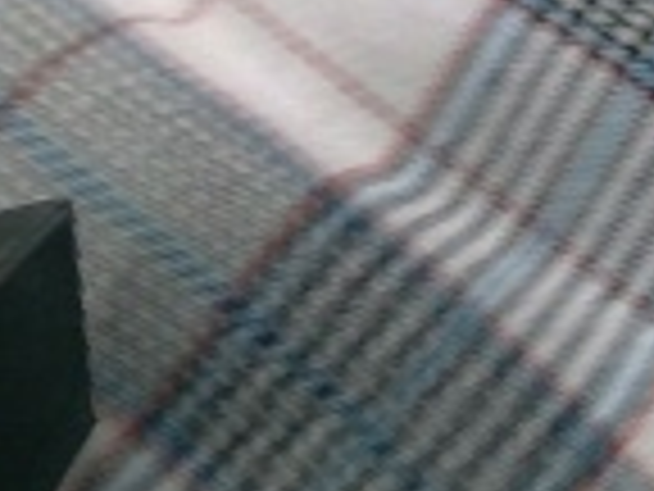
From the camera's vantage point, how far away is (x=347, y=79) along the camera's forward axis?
4.78 inches

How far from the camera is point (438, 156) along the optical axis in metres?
0.12

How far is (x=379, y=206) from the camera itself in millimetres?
114

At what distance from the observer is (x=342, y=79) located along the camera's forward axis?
0.398ft

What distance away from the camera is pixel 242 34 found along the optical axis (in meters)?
0.12

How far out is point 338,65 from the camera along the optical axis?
12.2 cm

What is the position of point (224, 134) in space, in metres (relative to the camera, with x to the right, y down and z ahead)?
(-0.012, -0.013, 0.116)

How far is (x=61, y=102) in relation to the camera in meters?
0.12

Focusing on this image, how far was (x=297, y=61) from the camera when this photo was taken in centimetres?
12.2

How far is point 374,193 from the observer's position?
115 mm

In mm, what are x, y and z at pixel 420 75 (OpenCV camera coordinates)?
(12, -21, 122)

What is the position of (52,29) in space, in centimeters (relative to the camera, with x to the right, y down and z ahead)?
(-3.4, -2.7, 12.3)
